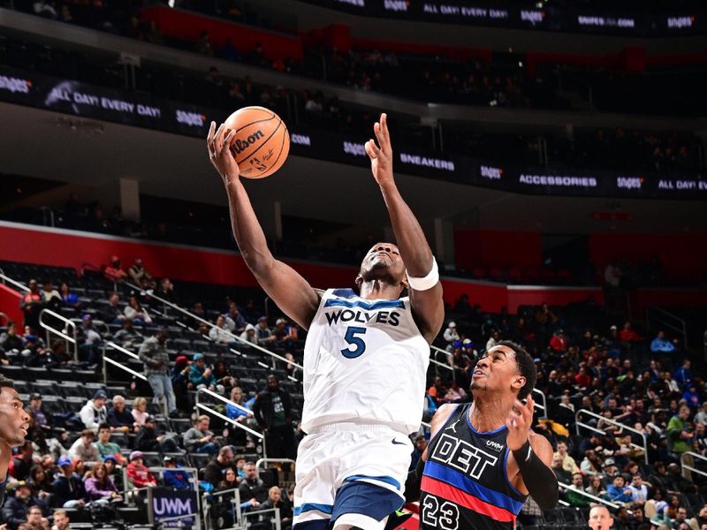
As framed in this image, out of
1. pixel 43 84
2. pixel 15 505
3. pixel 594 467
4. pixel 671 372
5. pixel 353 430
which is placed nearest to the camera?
pixel 353 430

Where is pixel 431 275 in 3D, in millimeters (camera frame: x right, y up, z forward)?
(355, -46, 5293)

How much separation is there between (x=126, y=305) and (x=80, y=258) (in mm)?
4467

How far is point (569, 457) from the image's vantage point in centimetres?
1892

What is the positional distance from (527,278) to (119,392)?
18928 mm

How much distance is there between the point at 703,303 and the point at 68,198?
751 inches

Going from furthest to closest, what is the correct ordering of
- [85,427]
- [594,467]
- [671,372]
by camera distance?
1. [671,372]
2. [594,467]
3. [85,427]

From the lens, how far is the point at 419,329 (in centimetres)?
552

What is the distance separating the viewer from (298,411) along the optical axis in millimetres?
18219

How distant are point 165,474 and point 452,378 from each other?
926cm

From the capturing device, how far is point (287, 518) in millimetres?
13820

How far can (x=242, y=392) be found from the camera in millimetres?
18375

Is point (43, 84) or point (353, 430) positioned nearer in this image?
point (353, 430)

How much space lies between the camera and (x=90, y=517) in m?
12.4

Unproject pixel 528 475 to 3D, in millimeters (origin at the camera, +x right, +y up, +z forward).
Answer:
(811, -979, 5418)

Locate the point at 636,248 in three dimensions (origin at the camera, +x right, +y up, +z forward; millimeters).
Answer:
(9123, 527, 37562)

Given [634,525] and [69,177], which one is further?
[69,177]

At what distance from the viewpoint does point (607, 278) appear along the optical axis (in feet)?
113

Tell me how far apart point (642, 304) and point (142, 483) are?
80.6 ft

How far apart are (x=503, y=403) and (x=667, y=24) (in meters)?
32.8

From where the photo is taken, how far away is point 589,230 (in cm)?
3709

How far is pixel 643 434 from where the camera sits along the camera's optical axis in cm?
2108

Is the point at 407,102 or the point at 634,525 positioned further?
the point at 407,102
